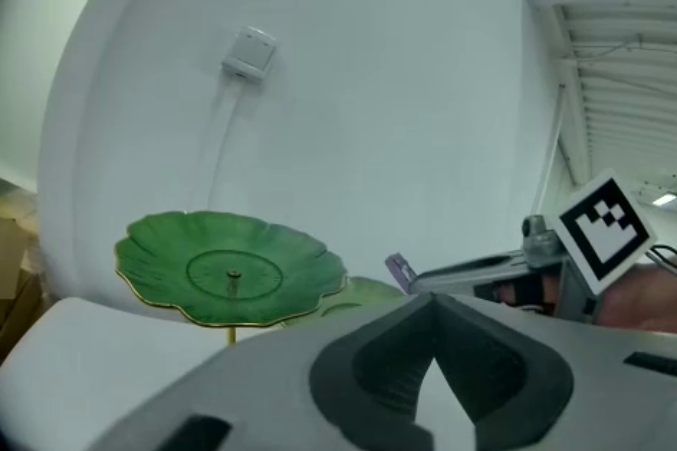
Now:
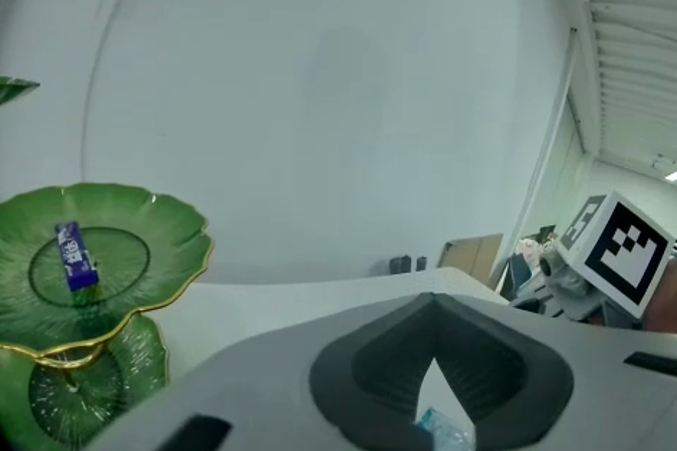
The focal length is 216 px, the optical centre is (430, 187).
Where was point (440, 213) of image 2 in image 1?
[462, 255]
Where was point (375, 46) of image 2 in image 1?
[430, 145]
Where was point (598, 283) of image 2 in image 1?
moved
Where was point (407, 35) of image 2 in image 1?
[448, 132]
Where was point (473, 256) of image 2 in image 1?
hidden
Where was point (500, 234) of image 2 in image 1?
hidden
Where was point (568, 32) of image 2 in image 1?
[557, 88]
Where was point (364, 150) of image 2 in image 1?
[419, 217]
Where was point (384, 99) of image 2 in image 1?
[433, 181]
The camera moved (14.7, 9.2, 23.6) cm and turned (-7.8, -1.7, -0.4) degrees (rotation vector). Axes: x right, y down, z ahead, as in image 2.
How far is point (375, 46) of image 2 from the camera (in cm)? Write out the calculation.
In image 1: (430, 145)
Lens distortion: too large to triangulate
Depth by eye ≈ 44.3 cm
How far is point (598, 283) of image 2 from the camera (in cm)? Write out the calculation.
In image 1: it moved, so can't triangulate
Depth by eye ≈ 10.7 cm
